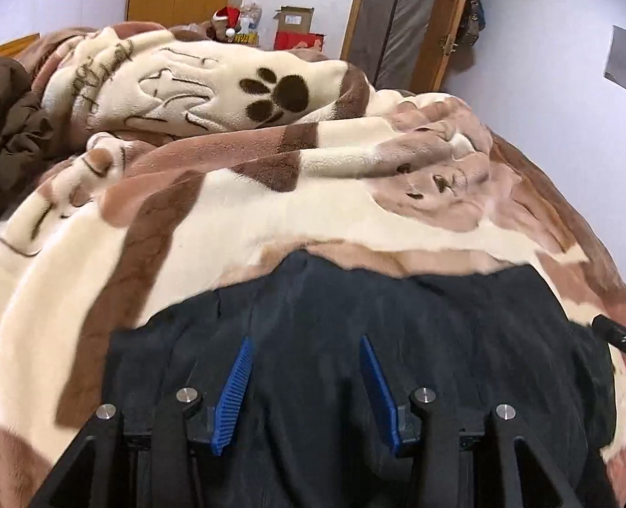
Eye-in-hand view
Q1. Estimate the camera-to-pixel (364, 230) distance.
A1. 352 mm.

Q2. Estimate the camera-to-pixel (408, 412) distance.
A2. 67 mm.

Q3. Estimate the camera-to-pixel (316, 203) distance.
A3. 370 mm.

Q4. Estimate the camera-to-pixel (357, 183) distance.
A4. 434 mm.

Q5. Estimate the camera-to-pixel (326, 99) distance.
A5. 488 mm.

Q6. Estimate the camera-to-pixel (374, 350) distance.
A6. 100 mm.

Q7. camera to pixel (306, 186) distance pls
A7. 391 mm.

